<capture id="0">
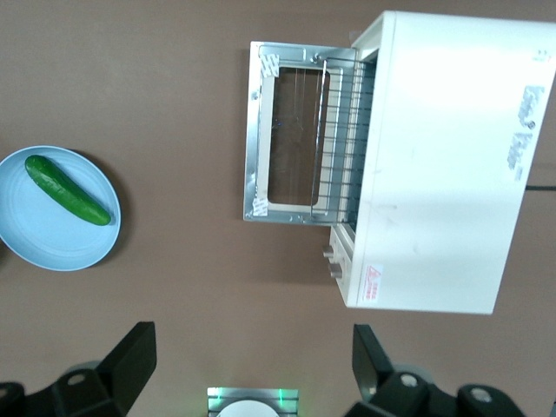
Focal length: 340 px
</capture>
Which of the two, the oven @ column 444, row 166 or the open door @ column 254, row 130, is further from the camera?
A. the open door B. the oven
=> A.
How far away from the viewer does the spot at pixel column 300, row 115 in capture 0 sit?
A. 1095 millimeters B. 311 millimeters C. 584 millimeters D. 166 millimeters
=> C.
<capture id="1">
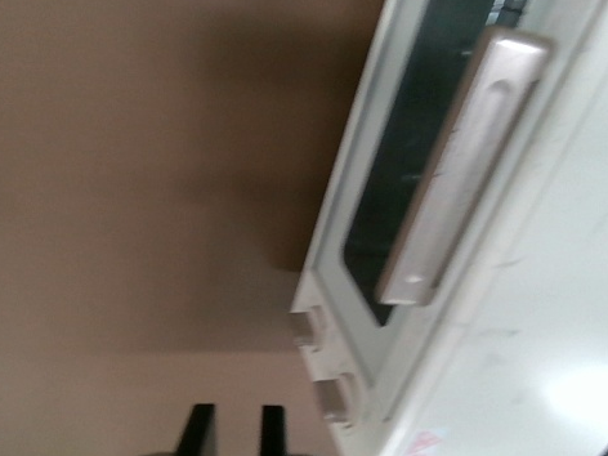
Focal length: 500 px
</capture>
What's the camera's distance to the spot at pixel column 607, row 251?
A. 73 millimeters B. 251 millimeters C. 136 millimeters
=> B.
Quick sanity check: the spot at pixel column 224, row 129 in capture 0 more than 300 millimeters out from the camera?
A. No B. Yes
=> B.
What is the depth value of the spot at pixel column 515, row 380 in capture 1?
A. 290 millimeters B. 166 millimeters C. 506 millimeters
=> A.
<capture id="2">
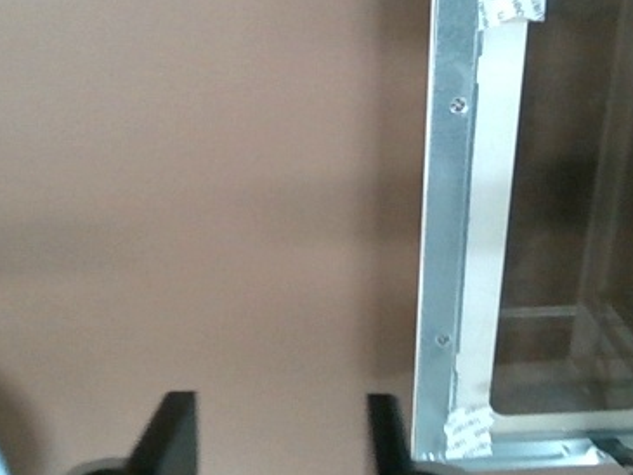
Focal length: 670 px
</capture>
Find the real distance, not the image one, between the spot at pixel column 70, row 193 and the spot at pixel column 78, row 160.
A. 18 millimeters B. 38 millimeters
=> A.
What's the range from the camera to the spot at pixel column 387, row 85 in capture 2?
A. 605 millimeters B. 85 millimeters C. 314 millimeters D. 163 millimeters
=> C.
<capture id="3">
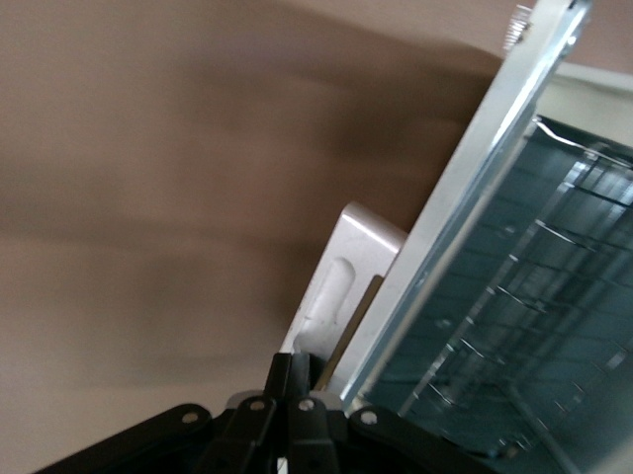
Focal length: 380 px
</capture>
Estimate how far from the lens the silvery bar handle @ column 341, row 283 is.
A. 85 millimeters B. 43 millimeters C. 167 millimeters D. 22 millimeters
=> C.
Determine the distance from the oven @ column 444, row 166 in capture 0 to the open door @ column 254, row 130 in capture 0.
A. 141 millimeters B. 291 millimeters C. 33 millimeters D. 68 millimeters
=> B.
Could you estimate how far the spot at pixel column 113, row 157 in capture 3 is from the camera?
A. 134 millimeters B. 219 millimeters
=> B.
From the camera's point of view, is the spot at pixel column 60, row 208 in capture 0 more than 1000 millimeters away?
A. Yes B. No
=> B.
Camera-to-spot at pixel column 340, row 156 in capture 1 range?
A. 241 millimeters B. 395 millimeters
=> B.
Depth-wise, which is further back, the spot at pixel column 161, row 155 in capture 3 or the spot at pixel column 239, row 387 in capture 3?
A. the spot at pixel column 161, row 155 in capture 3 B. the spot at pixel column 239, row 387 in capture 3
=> B.
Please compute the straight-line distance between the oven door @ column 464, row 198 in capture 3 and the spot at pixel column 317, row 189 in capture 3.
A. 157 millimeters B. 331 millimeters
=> A.
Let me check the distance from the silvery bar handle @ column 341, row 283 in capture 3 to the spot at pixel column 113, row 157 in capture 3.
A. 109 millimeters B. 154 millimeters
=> B.
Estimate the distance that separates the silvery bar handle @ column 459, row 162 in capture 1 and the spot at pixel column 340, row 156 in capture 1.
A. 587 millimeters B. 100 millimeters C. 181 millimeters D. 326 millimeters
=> C.
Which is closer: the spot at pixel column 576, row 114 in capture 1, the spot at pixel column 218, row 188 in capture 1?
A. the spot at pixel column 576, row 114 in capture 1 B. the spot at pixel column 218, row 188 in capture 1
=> A.
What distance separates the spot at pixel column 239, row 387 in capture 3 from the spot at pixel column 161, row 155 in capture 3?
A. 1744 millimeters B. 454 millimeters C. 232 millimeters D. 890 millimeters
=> C.
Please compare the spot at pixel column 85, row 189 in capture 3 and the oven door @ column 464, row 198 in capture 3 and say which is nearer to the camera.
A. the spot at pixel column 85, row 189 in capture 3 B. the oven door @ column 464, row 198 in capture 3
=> B.
